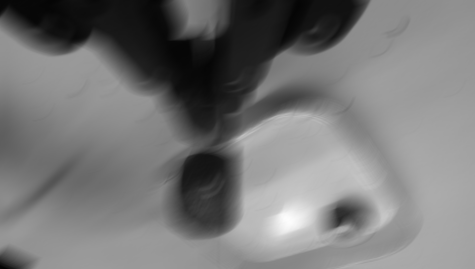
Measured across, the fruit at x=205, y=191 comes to 21 millimetres.
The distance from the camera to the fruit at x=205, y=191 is 79 millimetres.
